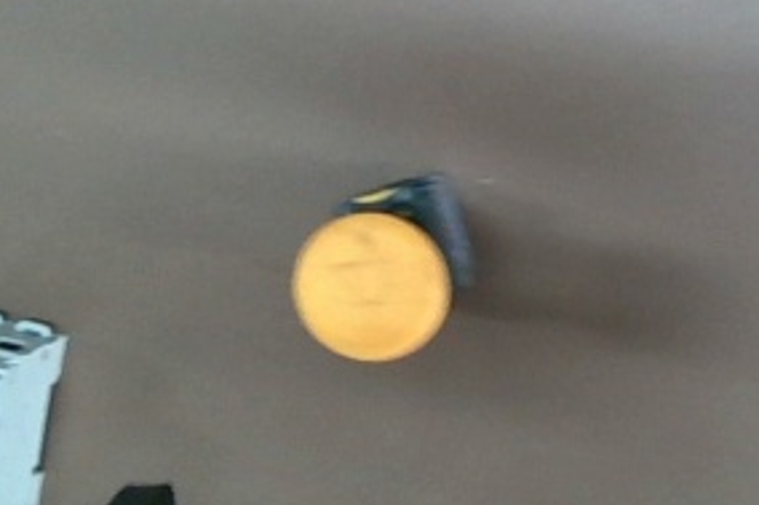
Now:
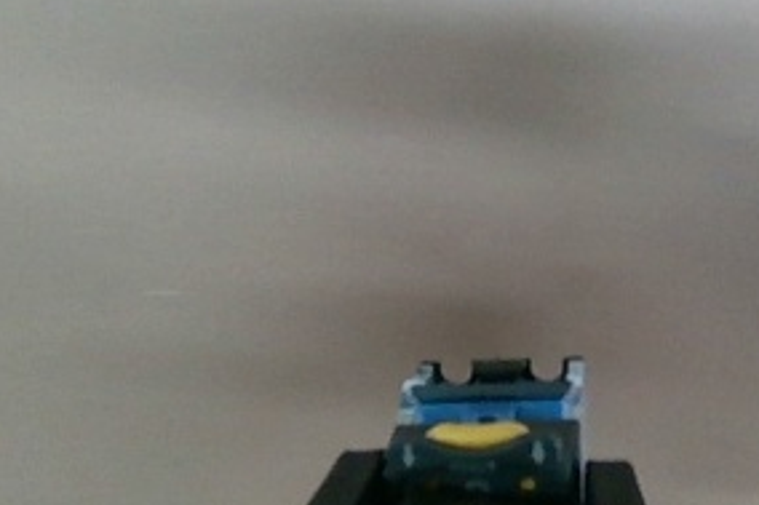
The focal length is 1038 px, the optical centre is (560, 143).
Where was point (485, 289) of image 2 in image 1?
out of view
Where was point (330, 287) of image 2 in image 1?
[643, 191]
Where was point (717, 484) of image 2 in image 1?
out of view
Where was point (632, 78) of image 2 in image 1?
out of view
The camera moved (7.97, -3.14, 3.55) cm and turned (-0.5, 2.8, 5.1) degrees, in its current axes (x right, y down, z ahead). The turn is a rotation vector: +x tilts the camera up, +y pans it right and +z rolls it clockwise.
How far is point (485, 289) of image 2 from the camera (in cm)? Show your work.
Same point in image 1: out of view, so can't triangulate
Depth by eye ≈ 30.7 cm
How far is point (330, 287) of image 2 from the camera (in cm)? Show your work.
Same point in image 1: (643, 191)
Lens distortion: small
Corrected for the turn = (643, 191) rotated by (0.5, -2.8, -5.1) degrees = (596, 177)
Shift in x = 596 - 330 = 266 px
Pixels from centre = 596 - 560 = 36 px
Depth = (focal length × move right - pixels from centre × move ahead) / shift = (1038 × 7.97 - 36 × 3.55) / 266 = (8272.86 - 127.8) / 266 = 8145.06 / 266 = 30.6 cm
